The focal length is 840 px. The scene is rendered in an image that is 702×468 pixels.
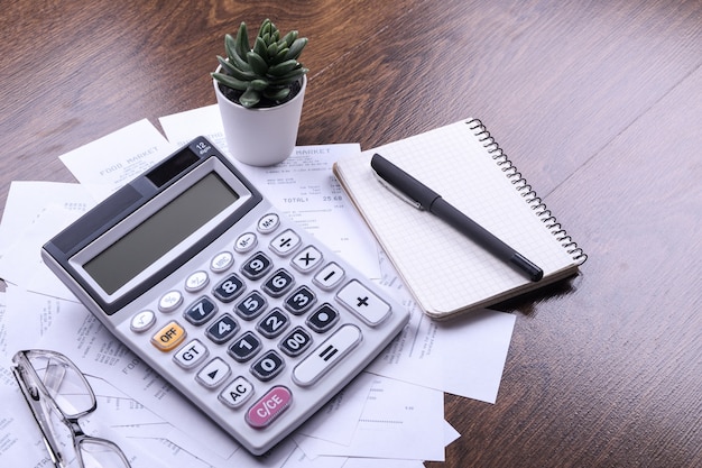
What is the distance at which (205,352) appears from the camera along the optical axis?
2.52 feet

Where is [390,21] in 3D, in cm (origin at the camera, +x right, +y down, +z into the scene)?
(5, -27, 108)

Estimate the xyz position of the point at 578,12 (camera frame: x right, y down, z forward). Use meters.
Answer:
(0.30, -0.29, 1.11)

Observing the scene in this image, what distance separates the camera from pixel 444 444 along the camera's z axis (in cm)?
76

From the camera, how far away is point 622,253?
0.90 m

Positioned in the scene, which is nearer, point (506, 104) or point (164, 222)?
point (164, 222)

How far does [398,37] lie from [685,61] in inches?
14.5

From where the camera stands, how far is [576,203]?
0.94 m

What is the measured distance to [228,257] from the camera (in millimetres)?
828

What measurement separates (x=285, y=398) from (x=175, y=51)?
482mm

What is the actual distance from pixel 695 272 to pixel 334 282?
15.3 inches

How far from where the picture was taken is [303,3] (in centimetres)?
107

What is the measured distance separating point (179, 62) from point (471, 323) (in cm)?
47

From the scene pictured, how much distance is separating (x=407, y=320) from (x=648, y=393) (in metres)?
0.24

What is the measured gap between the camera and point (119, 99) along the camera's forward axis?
0.98 meters

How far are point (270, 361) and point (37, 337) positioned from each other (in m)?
0.23

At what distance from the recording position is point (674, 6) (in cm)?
112

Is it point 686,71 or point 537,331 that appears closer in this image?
point 537,331

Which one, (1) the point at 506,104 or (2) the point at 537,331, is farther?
(1) the point at 506,104

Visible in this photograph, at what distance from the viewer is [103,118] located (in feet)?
3.17

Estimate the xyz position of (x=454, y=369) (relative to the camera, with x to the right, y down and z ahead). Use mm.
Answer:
(100, 130, 810)
